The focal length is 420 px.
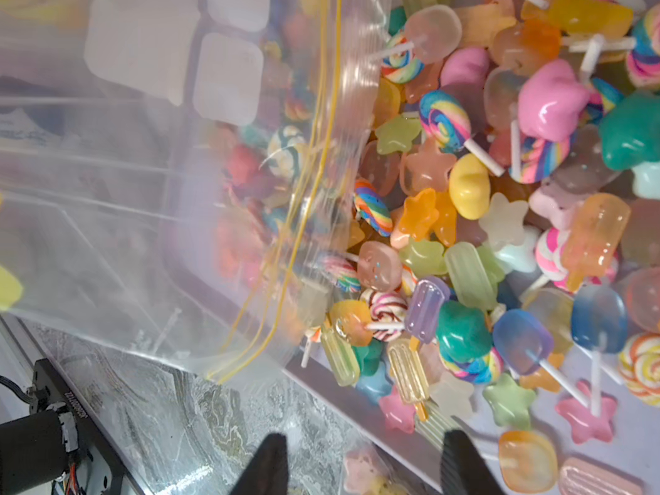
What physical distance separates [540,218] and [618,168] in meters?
0.04

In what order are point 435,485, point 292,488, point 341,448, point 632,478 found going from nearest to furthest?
point 632,478
point 435,485
point 341,448
point 292,488

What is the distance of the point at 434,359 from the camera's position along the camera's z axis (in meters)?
0.20

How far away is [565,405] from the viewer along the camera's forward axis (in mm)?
166

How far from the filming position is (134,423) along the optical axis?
0.40m

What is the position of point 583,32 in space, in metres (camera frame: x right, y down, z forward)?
(0.079, -0.062, 0.122)

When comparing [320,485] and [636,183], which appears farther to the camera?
[320,485]

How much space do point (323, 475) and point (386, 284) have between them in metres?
0.13

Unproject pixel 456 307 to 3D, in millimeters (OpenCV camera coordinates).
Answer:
(52, 22, 170)

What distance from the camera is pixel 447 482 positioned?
0.09 metres

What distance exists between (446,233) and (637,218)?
0.217 feet

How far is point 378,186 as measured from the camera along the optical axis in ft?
0.62

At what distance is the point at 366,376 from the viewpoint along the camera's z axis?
9.01 inches

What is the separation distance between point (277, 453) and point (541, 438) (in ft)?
0.43

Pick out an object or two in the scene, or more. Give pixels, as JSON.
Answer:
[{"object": "upturned clear duck-printed ziploc bag", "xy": [148, 141]}]

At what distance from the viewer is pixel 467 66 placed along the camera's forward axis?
16.2 centimetres

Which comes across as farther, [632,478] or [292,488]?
[292,488]

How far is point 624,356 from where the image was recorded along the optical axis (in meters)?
0.15
